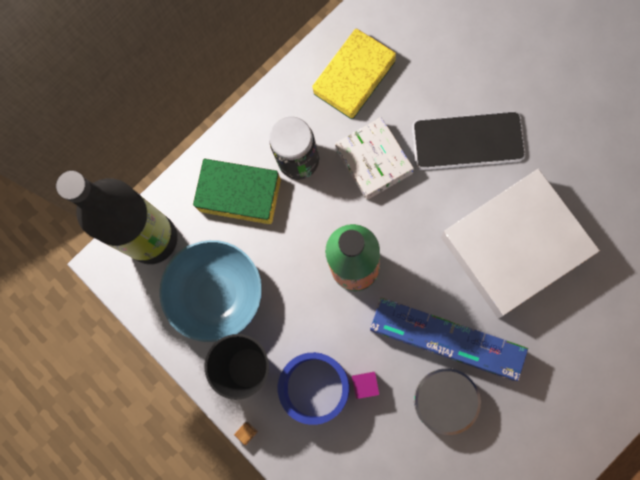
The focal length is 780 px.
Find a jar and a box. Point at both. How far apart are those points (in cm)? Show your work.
Jar: pixel (294, 148), depth ≈ 100.0 cm
Box: pixel (449, 339), depth ≈ 101.4 cm
Offset across the image ≈ 32.0 cm
Depth offset = 101.4 - 100.0 = 1.4 cm
Straight-line distance = √(offset across the image² + depth offset²) = √(32.0² + 1.4²) = 32.0 cm
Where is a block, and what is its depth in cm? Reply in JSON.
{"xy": [245, 433], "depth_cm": 102.7}
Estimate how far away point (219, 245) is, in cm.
105.8
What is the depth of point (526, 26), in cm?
112.6
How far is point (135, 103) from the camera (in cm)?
149.1
